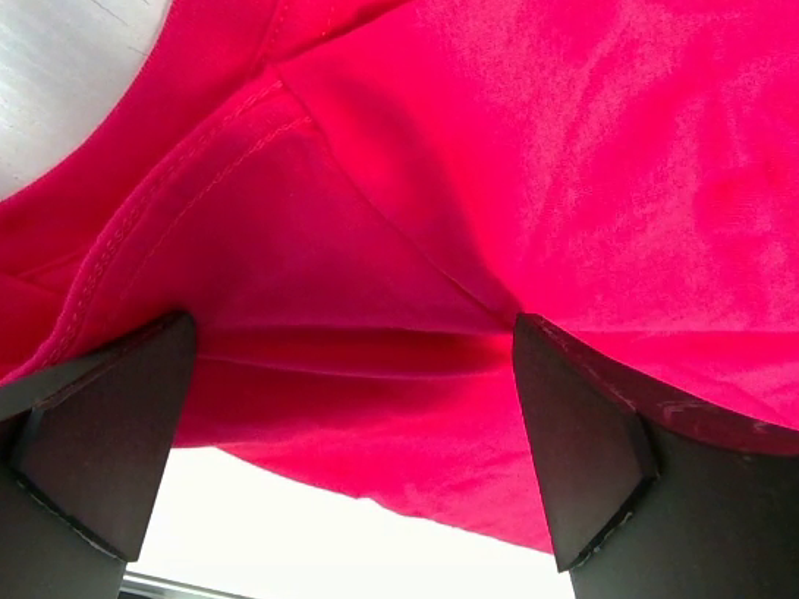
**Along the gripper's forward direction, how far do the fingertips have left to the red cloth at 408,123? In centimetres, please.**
1.7 cm.

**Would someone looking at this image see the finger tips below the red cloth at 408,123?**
Yes.

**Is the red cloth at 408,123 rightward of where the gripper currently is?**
Yes.

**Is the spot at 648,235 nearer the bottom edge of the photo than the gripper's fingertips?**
No.

